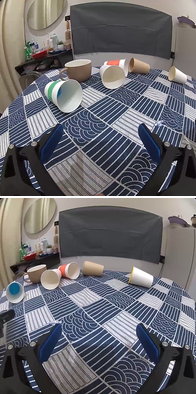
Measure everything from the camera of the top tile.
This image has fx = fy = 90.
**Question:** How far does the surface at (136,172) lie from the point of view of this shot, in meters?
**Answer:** The depth is 0.099m.

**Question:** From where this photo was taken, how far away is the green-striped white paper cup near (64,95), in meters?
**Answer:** Around 0.258m.

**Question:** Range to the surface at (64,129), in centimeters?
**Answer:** It's 17.4cm away.

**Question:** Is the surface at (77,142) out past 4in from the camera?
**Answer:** Yes.

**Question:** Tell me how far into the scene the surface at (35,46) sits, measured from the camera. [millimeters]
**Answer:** The surface at (35,46) sits about 801mm away.

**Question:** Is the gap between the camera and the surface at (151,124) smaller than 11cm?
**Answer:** No.

